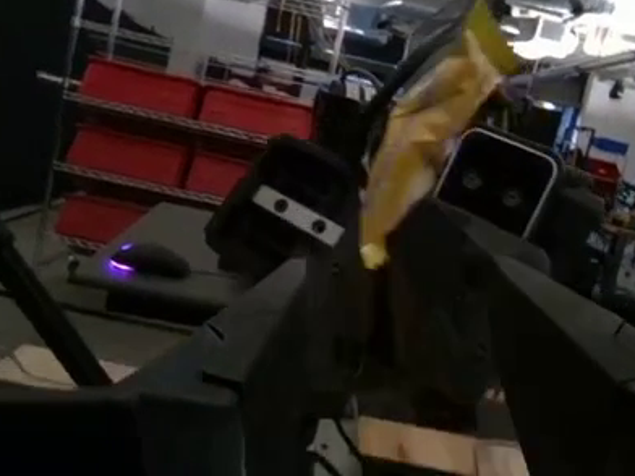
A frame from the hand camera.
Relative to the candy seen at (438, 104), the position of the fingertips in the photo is lower.
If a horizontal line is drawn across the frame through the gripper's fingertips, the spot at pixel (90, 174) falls above it.
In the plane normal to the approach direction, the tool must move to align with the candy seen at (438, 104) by 1.3 centimeters to the right and 3.1 centimeters up.
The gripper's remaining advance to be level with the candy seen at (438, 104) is 2.4 centimeters.
